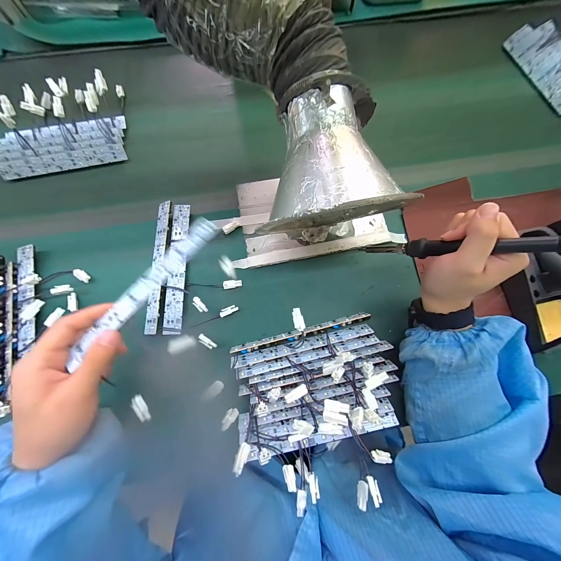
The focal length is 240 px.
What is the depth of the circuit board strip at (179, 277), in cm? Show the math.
Edges: (182, 204), (171, 335)
True span ~ 18.8 cm
Apparent span = sqrt((182 - 171)**2 + (335 - 204)**2) = 131 px
Distance = focal length * true span / apparent span = 240 * 18.8 / 131 = 34.4 cm
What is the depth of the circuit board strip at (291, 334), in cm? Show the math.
Edges: (229, 352), (370, 314)
True span ~ 19.8 cm
Apparent span = sqrt((370 - 229)**2 + (352 - 314)**2) = 146 px
Distance = focal length * true span / apparent span = 240 * 19.8 / 146 = 32.5 cm
